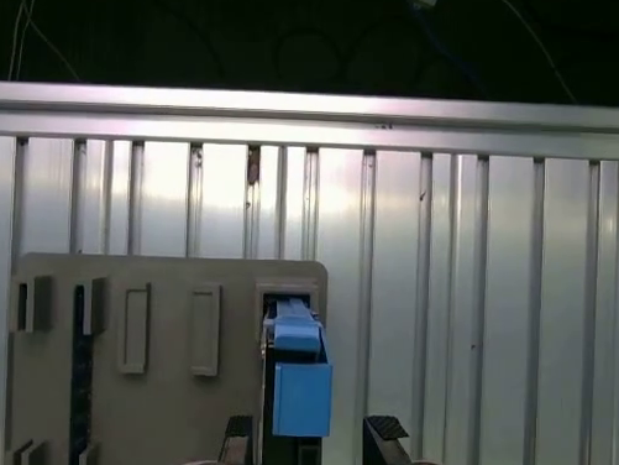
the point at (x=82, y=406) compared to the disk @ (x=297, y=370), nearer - the disk @ (x=297, y=370)
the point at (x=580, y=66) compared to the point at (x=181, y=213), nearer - the point at (x=181, y=213)
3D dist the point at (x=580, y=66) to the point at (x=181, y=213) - 49.3 in
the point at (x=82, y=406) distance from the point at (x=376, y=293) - 8.1 in
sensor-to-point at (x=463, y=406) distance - 13.5 in
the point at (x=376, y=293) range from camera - 13.4 in
